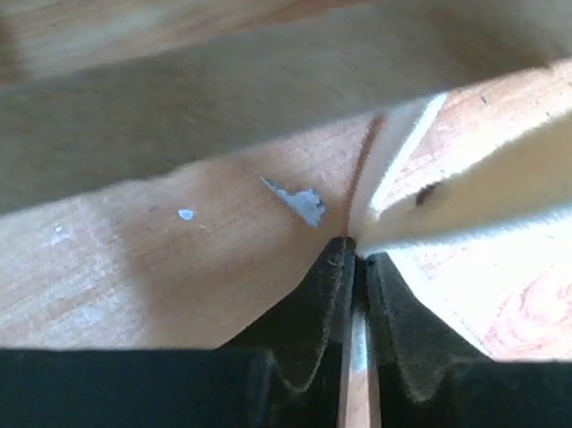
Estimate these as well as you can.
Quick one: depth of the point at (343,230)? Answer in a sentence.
From the look of it, the point at (343,230) is 15.3 centimetres from the camera.
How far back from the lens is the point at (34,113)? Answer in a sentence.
Looking through the camera, the point at (34,113) is about 8.9 centimetres away.
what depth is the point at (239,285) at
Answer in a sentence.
Looking through the camera, the point at (239,285) is about 15.1 centimetres away.
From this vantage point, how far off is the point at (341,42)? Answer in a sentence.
Relative to the camera, the point at (341,42) sits at a depth of 9.4 centimetres.
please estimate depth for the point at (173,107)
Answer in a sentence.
Along the camera's viewing axis, the point at (173,107) is 9.2 centimetres out.
